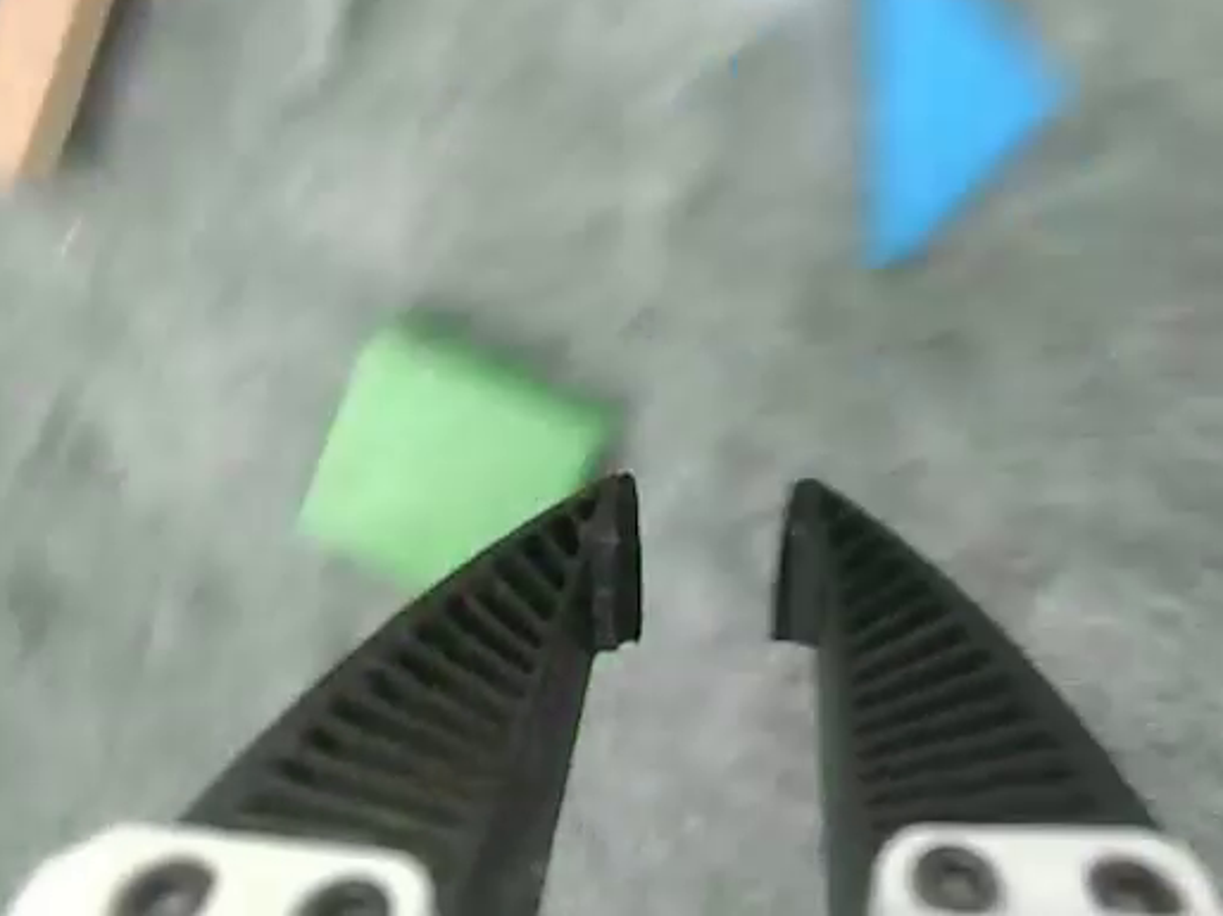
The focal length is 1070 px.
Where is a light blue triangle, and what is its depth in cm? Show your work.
Position in the image: (938, 84)
Edge pixels: (857, 87), (1062, 81)
Apparent size = sqrt((1062 - 857)^2 + (87 - 81)^2) = 205 px
True size: about 3.1 cm
Distance from the camera = focal length * true size / apparent size = 1070 * 3.1 / 205 = 16.2 cm
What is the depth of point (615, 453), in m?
0.166
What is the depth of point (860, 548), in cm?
11.6
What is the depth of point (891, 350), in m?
0.165
